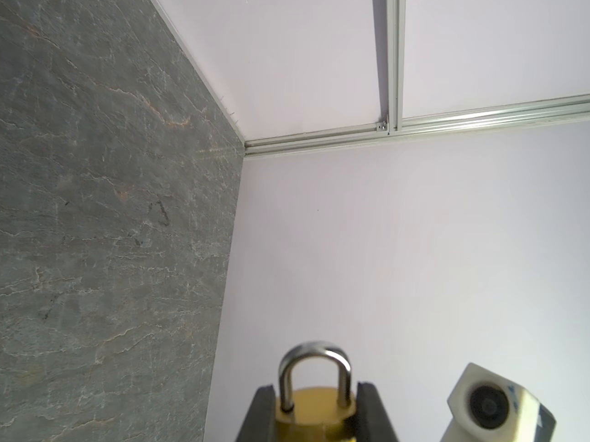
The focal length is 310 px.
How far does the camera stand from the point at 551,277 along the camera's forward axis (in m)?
0.571

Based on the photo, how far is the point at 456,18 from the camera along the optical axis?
0.532 m

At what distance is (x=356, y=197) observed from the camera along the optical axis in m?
0.740

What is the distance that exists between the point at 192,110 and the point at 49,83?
0.898ft

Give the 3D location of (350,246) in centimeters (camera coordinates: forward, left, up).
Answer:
(69.8, -12.9, -5.6)

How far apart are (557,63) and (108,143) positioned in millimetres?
807

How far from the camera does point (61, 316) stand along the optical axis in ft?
1.123

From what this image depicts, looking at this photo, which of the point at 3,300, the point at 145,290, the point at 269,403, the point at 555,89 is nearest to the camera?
the point at 269,403

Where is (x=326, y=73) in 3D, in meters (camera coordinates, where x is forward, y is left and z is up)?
(0.662, -0.070, 0.294)

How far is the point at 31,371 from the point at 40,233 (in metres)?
0.128

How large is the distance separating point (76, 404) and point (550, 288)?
0.770m

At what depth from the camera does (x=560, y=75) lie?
2.011 feet

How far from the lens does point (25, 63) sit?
0.329 m

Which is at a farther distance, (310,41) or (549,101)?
(549,101)

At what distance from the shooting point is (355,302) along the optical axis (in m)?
0.650

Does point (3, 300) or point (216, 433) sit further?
point (216, 433)

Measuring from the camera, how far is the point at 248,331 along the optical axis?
0.681 metres
